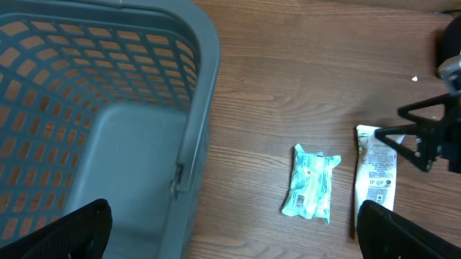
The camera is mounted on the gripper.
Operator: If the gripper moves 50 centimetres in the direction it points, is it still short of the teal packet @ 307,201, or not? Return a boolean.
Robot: false
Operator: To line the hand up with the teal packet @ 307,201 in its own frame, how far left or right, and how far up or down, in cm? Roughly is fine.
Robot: Move 13 centimetres right and 21 centimetres down.
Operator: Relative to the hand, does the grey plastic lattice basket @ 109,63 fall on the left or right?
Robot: The answer is left.
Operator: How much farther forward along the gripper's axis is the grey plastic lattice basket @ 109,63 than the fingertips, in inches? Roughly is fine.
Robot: Estimated 10 inches.
